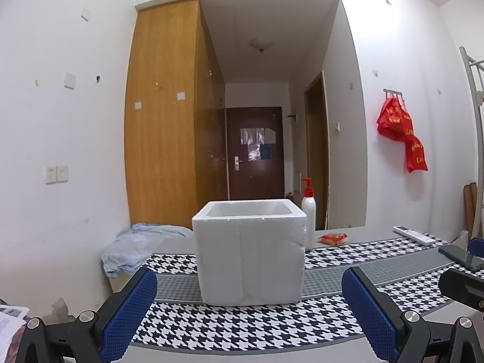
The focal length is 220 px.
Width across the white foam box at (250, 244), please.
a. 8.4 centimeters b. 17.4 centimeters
b
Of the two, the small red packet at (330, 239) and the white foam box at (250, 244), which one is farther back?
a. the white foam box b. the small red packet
b
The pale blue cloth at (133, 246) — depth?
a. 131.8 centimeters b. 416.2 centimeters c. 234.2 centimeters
a
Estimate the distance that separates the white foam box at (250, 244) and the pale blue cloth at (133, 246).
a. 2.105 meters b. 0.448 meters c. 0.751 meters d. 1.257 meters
d
